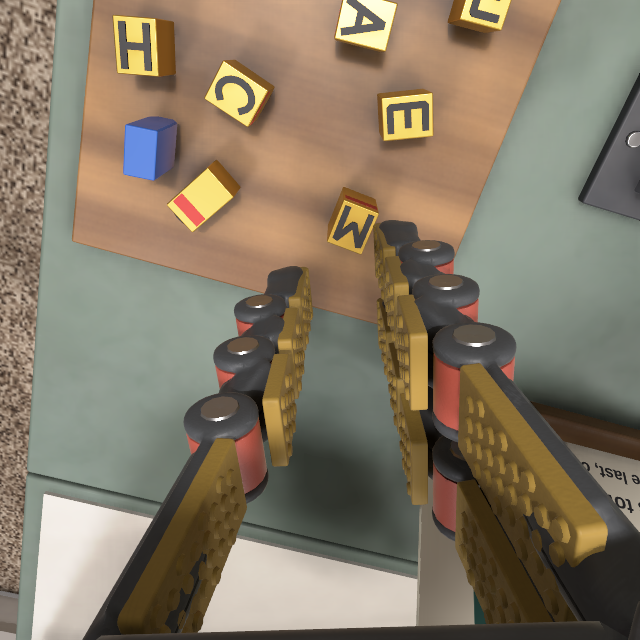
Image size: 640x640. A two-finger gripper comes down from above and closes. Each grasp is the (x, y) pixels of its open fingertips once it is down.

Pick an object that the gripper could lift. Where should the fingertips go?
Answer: [[121, 134], [198, 151]]

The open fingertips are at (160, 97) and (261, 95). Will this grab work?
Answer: No

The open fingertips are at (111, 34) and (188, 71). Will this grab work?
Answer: Yes

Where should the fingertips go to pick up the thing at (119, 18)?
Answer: [[105, 43], [197, 48]]

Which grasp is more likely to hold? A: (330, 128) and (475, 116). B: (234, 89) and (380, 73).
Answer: A

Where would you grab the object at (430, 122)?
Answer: [[354, 115], [450, 110]]

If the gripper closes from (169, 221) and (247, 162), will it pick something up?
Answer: Yes

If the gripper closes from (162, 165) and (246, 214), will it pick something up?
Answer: No

